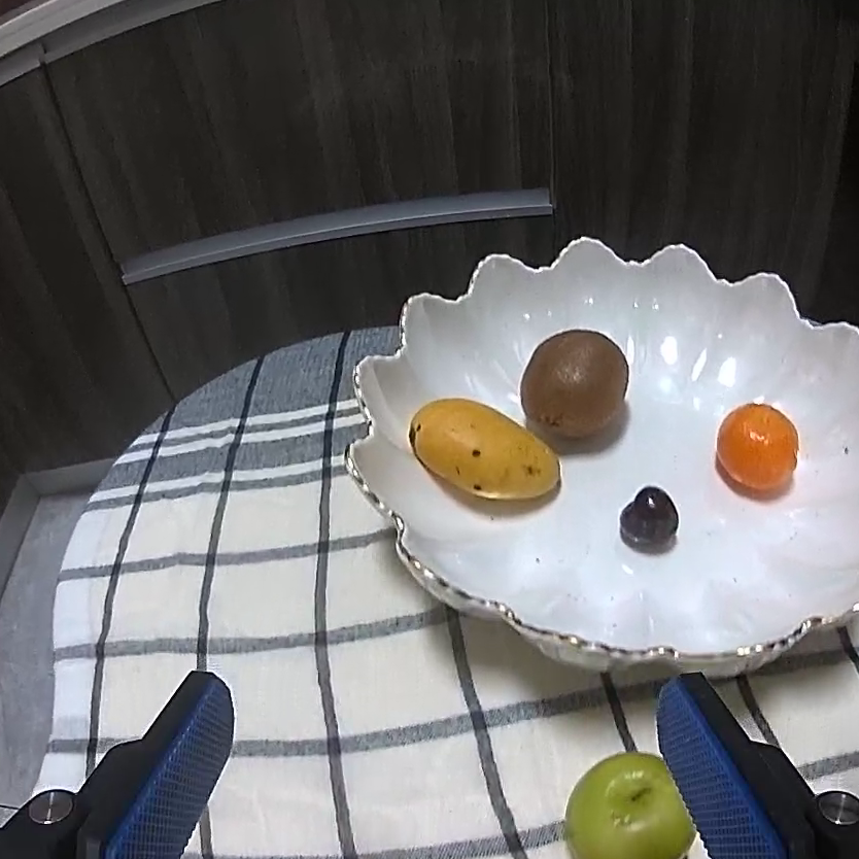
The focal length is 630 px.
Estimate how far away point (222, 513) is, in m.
0.348
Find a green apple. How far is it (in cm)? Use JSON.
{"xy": [622, 817], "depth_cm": 18.6}
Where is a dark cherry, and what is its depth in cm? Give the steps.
Location: (647, 518)
Edges: (642, 552), (656, 487)
Size in the image = sqrt((656 - 642)**2 + (552 - 487)**2) = 66 px
Physical size ~ 3.2 cm
Depth = focal length * physical size / size in the image = 630 * 3.2 / 66 = 30.5 cm
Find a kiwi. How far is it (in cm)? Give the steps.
Location: (575, 384)
Edges: (574, 330), (574, 442)
Size in the image = 442 - 330 = 112 px
Physical size ~ 6.0 cm
Depth = focal length * physical size / size in the image = 630 * 6.0 / 112 = 33.8 cm
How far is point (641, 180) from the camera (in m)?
0.708
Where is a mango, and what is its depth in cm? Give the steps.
Location: (482, 448)
Edges: (412, 417), (553, 493)
Size in the image = sqrt((553 - 412)**2 + (493 - 417)**2) = 160 px
Physical size ~ 7.9 cm
Depth = focal length * physical size / size in the image = 630 * 7.9 / 160 = 31.1 cm
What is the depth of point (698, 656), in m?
0.199
